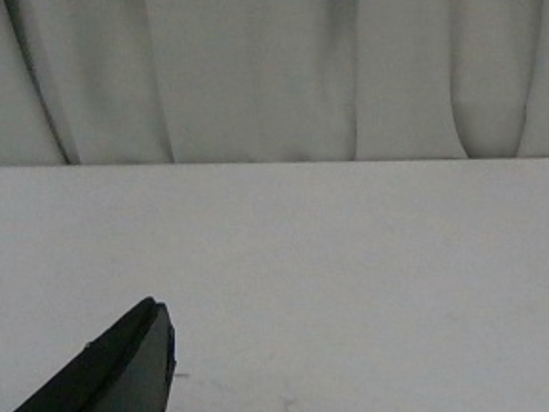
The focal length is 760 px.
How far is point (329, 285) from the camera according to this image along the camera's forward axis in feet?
1.58

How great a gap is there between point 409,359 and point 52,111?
0.32 meters

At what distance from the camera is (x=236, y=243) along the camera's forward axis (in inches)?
20.54

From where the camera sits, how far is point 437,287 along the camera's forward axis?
18.52 inches

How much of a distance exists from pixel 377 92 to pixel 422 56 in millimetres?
44

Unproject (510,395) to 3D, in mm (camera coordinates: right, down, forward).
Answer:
(126, 101, 400)

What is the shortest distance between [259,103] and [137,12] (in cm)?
10.4

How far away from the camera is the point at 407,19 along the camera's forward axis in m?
0.48

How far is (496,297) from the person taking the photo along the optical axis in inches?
18.03

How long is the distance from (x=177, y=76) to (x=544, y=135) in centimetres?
27.2

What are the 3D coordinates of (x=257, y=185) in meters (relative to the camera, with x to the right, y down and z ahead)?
(-0.011, -0.016, 0.570)

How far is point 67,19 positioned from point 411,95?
0.24 metres

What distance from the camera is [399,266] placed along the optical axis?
1.600 feet

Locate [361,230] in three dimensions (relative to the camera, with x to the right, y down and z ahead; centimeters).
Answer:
(6.1, 1.7, 52.0)

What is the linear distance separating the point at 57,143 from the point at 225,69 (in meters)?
0.15

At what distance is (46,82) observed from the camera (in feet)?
1.82

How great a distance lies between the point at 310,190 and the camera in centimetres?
56.1

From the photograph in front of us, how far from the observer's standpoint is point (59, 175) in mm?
602
